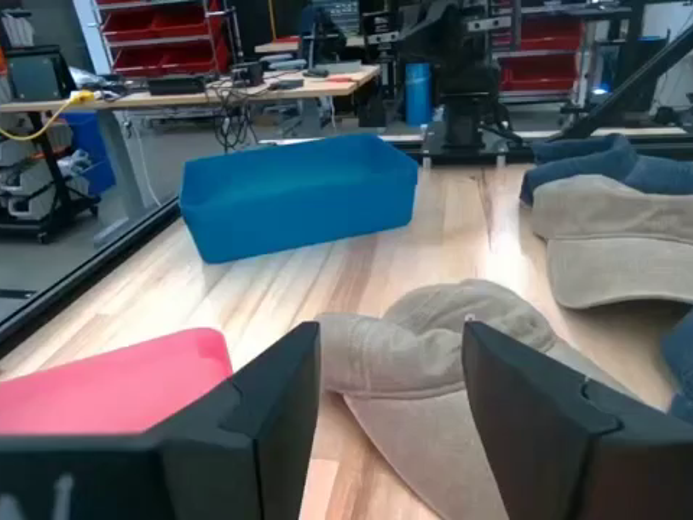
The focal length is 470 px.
**Question:** In three-dimensional space, how far apart are the spot at (x=88, y=324) and the spot at (x=191, y=305) (metres)? Answer in a sentence.
**Answer:** The real-world distance between the spot at (x=88, y=324) and the spot at (x=191, y=305) is approximately 0.09 m.

**Question:** Work out whether the spot at (x=12, y=254) or the spot at (x=191, y=305) is the more distant one. Answer in a sentence.
**Answer:** Comparing how far the spot at (x=12, y=254) and the spot at (x=191, y=305) are from the camera, the farther is the spot at (x=12, y=254).

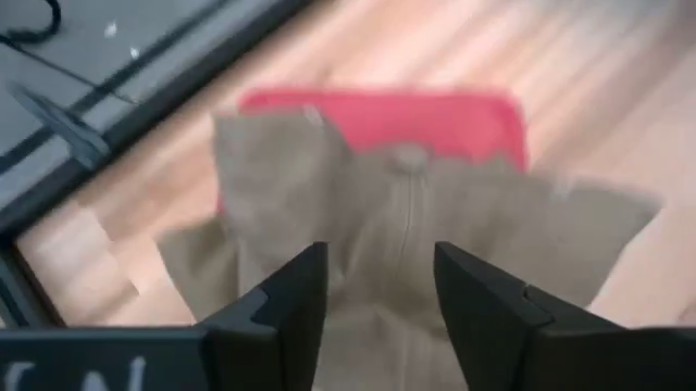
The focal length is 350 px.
**Question:** In three-dimensional space, how far apart are the spot at (x=207, y=164) and the spot at (x=635, y=142) (metres)? Answer in a sentence.
**Answer:** The real-world distance between the spot at (x=207, y=164) and the spot at (x=635, y=142) is approximately 0.35 m.

